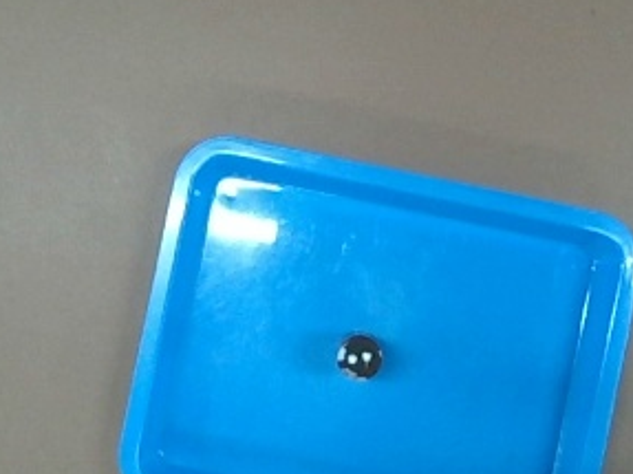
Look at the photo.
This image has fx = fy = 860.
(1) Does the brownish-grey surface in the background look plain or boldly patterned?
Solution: Plain, no bold pattern
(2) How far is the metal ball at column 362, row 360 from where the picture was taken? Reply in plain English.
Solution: From the look of it, the metal ball at column 362, row 360 is 58.0 cm from the camera.
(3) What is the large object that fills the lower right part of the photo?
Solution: A blue tray
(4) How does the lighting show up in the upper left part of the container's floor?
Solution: There is a bright white glare reflecting off the glossy surface there.
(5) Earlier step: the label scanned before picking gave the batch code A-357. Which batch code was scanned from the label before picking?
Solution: A-357
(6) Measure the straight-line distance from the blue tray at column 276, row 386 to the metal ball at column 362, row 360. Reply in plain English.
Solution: From the blue tray at column 276, row 386 to the metal ball at column 362, row 360 it is 8.0 cm.
